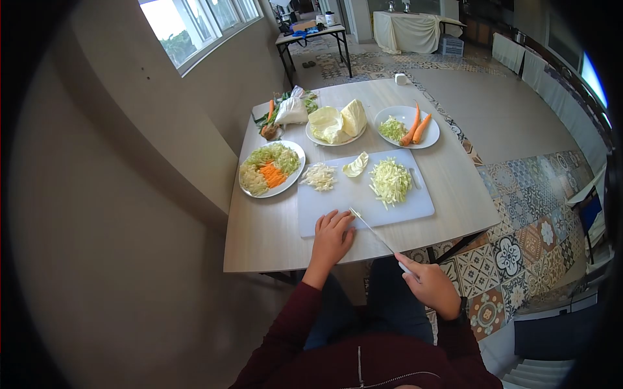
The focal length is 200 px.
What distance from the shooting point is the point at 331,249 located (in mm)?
410

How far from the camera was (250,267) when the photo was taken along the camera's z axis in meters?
0.490

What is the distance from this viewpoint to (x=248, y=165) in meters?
0.601

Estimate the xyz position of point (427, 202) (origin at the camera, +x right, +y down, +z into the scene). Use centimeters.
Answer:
(28.8, 0.8, 45.3)

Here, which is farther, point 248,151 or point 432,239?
point 248,151

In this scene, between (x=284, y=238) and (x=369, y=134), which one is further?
(x=369, y=134)

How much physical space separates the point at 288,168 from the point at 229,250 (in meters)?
0.296

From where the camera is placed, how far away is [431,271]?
287mm

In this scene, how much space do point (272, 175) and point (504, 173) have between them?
6.016 feet

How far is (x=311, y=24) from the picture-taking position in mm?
1642

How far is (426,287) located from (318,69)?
3.140m

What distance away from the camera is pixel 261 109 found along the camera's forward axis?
2.792ft

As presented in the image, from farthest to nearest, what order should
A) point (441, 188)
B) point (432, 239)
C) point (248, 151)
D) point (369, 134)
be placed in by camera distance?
point (248, 151), point (369, 134), point (441, 188), point (432, 239)

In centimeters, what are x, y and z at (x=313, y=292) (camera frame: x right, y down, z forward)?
(-0.3, 20.0, 39.6)

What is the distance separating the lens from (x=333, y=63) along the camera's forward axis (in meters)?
2.642

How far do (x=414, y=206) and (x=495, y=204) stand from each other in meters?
1.225

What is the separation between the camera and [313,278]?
404 millimetres

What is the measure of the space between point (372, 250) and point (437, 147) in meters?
0.400

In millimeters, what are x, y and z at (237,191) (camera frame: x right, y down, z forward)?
(-250, -26, 618)

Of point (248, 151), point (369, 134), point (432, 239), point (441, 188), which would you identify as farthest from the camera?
point (248, 151)

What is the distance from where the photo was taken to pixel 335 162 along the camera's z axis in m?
0.587

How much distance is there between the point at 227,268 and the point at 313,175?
0.354 metres

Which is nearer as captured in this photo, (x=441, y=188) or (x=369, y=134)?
(x=441, y=188)
